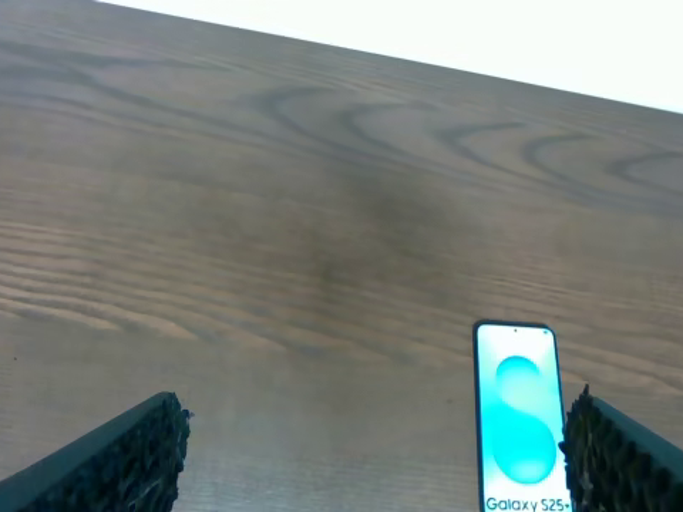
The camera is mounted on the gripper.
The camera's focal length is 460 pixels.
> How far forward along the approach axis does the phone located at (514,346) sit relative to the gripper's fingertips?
~26 centimetres
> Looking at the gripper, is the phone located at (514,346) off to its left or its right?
right
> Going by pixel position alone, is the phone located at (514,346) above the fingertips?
yes
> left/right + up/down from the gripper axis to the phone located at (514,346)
right by 12 centimetres and down by 18 centimetres
